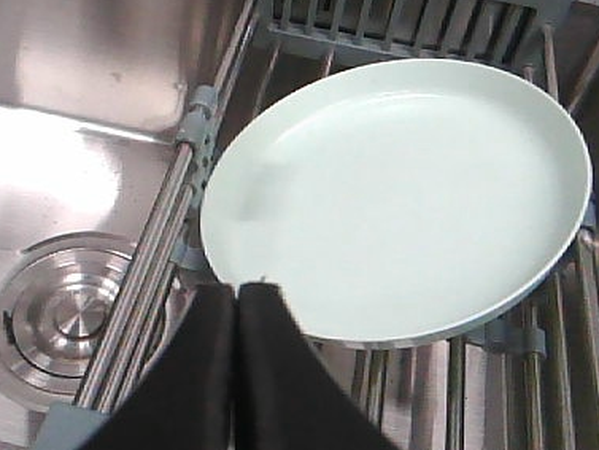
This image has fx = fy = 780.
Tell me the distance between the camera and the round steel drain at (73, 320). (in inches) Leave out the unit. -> 20.3
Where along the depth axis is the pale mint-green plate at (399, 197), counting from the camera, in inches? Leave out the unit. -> 15.8
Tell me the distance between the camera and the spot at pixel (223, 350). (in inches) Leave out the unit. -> 3.8
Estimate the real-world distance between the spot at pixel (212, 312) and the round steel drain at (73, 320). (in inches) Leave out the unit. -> 17.1
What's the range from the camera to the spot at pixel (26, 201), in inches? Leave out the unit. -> 22.4
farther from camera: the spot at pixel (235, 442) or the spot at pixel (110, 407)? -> spot at pixel (110, 407)
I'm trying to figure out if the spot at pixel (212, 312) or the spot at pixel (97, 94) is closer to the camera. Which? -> spot at pixel (212, 312)
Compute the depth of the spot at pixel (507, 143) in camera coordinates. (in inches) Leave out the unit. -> 15.8
